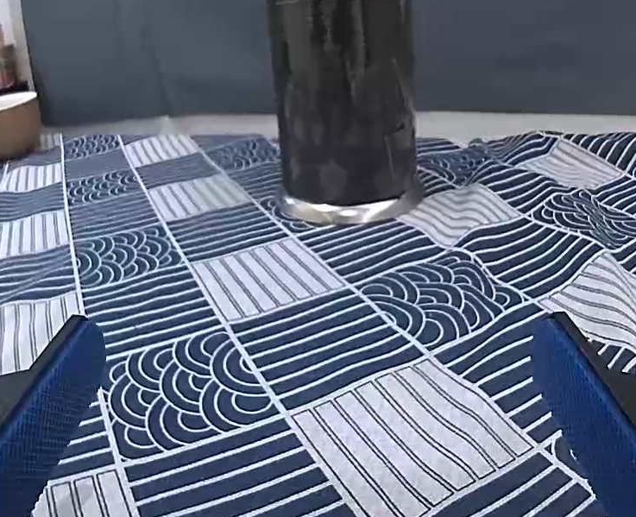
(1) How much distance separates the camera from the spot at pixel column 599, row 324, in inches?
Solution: 10.0 in
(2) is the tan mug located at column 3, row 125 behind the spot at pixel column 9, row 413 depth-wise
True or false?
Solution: True
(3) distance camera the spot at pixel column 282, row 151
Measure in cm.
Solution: 39.7 cm
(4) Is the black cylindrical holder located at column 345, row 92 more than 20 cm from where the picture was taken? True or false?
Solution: True
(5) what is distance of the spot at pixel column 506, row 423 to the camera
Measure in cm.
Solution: 20.9 cm
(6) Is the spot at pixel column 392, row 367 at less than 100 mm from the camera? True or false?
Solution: False
